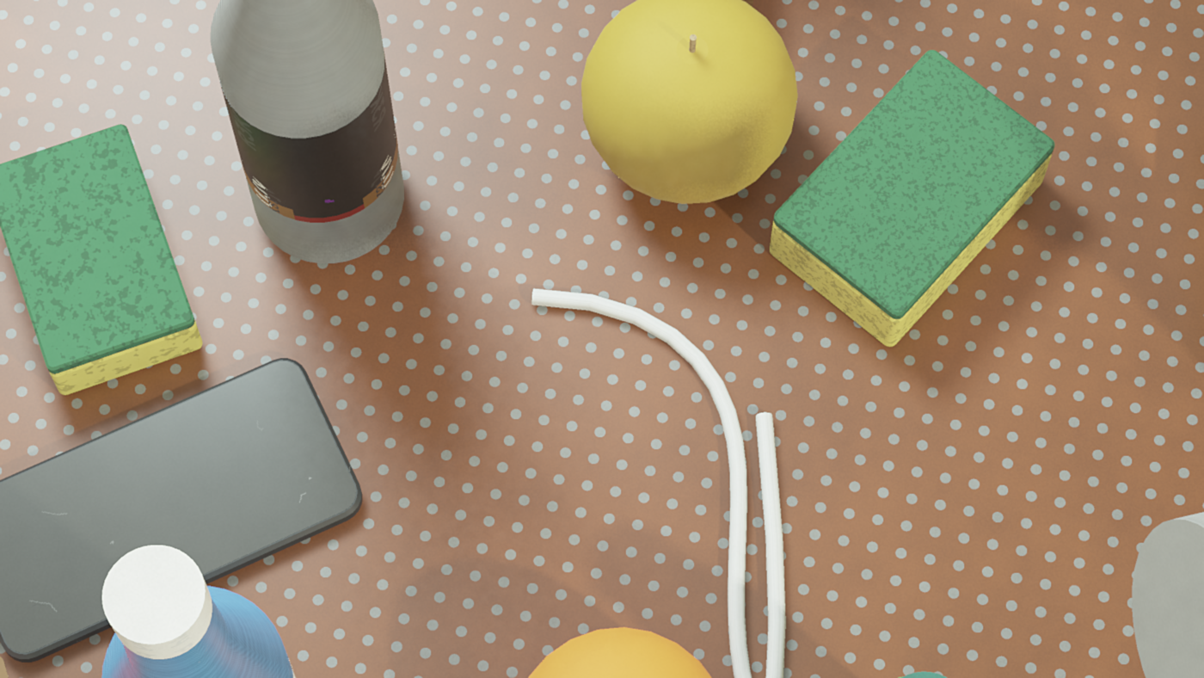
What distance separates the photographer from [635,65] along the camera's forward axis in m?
1.08

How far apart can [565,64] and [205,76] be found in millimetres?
146

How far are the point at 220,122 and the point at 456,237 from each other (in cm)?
10.8

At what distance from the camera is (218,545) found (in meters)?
1.08

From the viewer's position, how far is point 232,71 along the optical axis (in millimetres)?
998

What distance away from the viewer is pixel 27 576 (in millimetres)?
1073

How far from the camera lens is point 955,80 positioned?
1.12 m

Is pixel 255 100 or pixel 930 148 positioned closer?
pixel 255 100

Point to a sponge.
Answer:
(910,197)

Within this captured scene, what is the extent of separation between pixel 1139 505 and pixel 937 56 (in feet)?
0.63

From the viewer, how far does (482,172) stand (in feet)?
3.75

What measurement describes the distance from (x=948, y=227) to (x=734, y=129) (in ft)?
0.30

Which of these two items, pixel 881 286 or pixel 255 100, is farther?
pixel 881 286

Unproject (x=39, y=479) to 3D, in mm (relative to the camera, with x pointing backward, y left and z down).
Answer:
(-1087, 213, 53)

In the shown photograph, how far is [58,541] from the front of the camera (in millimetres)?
1078

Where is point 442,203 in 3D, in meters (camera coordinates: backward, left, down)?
(-1.138, 0.063, -0.054)

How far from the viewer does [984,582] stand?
1082 mm
